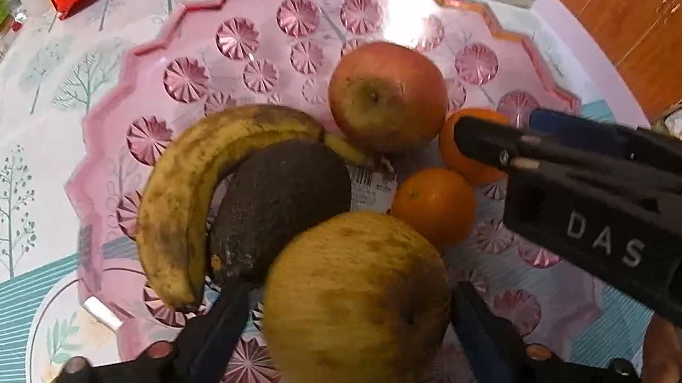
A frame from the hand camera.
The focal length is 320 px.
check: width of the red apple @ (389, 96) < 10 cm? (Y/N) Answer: Y
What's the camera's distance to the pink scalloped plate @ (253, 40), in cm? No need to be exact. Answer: 18 cm
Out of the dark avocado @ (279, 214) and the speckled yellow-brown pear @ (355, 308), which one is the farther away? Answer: the dark avocado
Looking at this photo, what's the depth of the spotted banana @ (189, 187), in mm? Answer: 125 mm
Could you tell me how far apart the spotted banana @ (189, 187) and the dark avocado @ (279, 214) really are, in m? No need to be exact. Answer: 0.04 m
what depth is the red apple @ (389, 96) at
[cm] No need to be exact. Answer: 15 cm
